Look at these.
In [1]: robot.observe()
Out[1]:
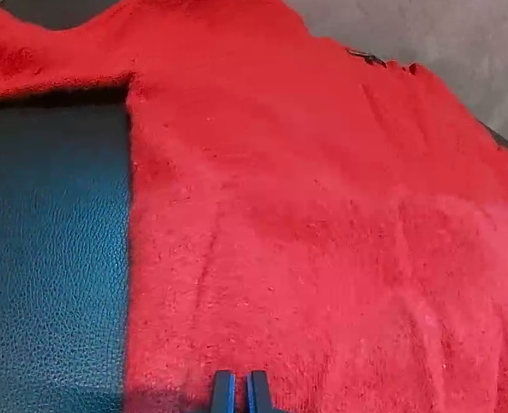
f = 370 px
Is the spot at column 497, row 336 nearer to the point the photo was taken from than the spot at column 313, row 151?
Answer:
yes
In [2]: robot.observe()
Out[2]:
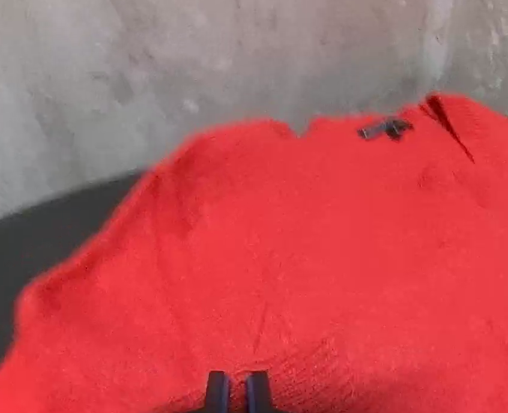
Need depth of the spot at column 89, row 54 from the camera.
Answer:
Around 10.0 inches.
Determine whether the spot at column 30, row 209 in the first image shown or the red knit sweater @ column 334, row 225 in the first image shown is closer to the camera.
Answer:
That would be the spot at column 30, row 209 in the first image shown.
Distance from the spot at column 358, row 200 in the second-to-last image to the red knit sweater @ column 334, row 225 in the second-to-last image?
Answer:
About 1.1 inches, straight-line.
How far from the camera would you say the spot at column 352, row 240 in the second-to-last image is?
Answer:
That's 6.8 inches.
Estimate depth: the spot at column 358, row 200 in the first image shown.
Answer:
Approximately 7.6 inches.
